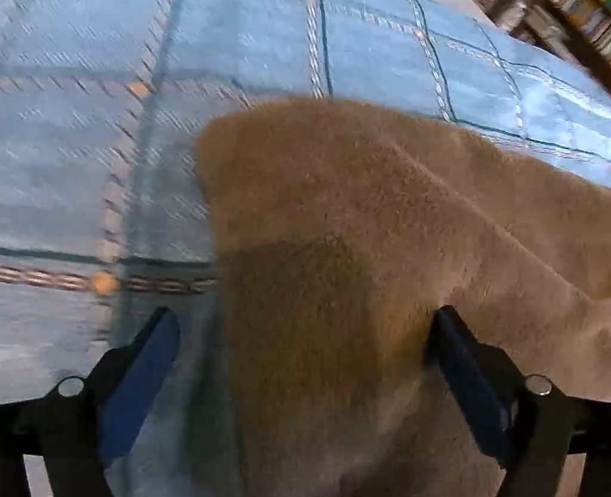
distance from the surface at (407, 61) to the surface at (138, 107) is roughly 24 centimeters
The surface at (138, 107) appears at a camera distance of 19 centimeters.
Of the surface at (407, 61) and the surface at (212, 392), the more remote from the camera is the surface at (407, 61).
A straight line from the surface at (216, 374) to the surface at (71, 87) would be 18 centimeters long.
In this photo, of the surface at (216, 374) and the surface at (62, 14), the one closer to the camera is the surface at (216, 374).
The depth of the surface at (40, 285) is 13 centimeters.
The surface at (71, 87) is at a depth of 17 centimeters.
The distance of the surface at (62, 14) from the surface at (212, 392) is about 27 centimeters.
